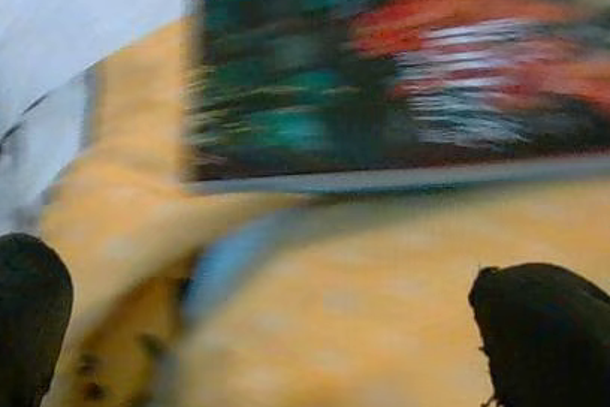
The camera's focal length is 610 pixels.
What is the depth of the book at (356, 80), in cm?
26.0
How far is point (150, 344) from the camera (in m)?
0.235
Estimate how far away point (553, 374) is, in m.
0.080
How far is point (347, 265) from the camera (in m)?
0.230
